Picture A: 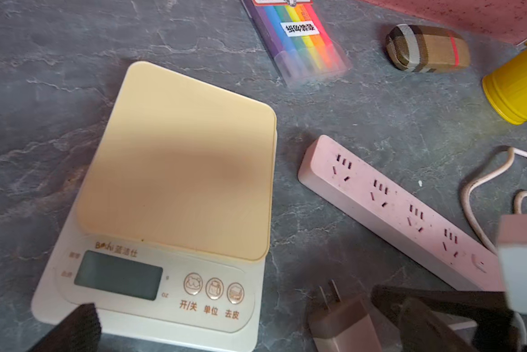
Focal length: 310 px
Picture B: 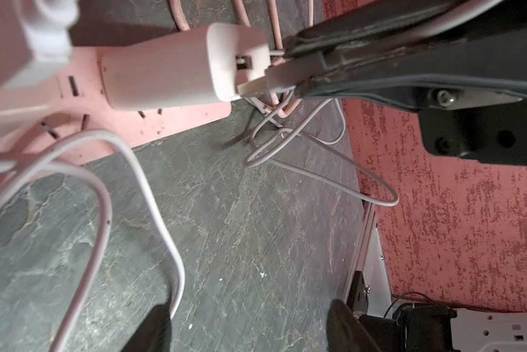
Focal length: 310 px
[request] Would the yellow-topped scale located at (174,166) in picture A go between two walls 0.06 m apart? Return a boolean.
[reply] false
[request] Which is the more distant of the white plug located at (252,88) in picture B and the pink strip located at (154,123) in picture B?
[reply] pink strip
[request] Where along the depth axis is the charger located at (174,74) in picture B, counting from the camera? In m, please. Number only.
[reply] 0.111
